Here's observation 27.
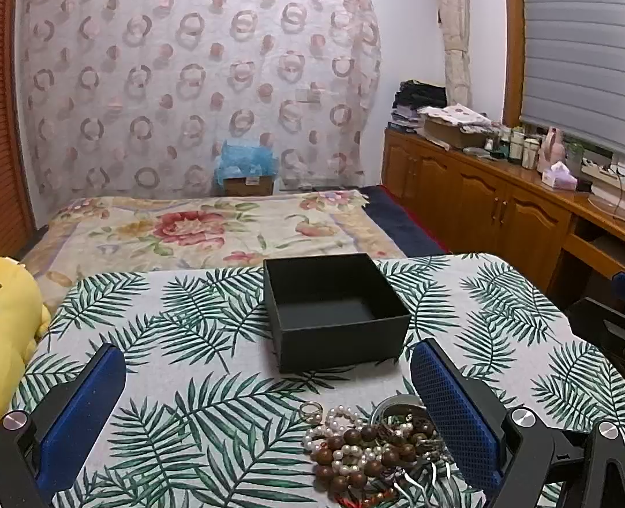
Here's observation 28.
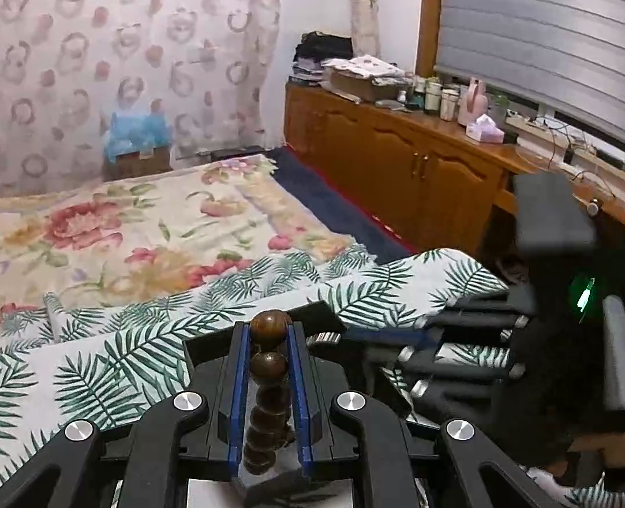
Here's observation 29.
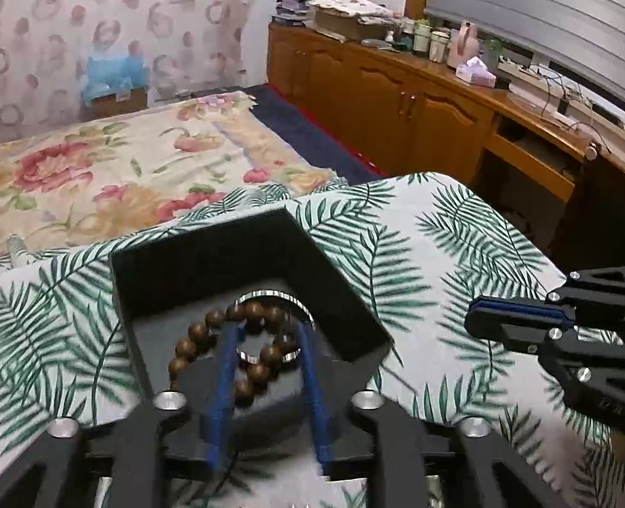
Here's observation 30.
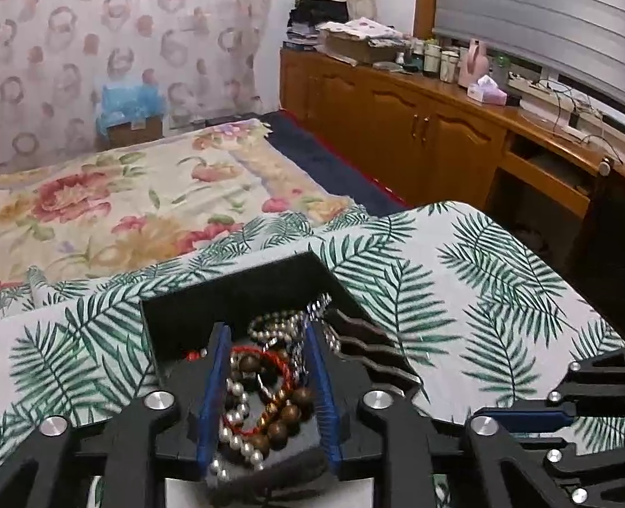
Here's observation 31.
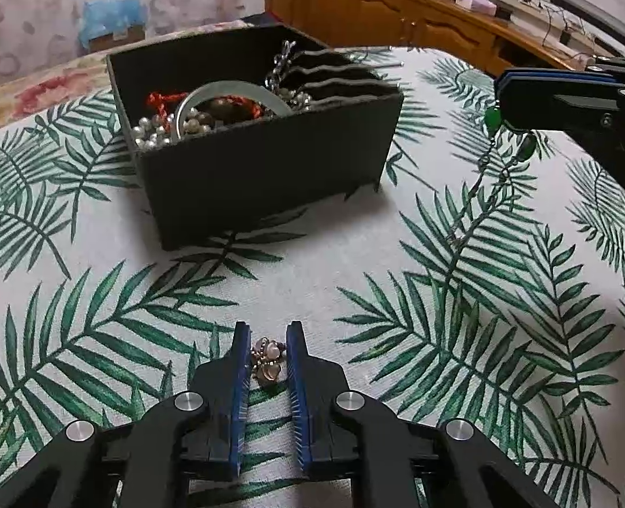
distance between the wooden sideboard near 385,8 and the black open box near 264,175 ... 5 feet.
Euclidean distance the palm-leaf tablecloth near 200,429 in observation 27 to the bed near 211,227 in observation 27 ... 4 feet.
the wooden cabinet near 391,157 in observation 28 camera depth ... 5 feet.
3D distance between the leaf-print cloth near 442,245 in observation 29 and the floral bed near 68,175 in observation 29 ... 3 feet.
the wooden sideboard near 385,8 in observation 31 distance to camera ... 4 feet.
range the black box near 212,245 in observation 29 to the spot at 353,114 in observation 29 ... 5 feet.
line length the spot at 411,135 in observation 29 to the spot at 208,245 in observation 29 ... 5 feet.
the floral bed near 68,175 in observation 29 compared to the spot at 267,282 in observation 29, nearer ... The spot at 267,282 in observation 29.
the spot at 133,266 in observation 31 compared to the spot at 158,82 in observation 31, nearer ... The spot at 133,266 in observation 31.
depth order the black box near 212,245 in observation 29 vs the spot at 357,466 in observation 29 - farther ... The black box near 212,245 in observation 29.
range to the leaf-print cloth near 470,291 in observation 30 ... 1 foot.
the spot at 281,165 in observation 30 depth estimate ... 4 feet.
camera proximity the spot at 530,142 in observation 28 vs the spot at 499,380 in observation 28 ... The spot at 499,380 in observation 28.
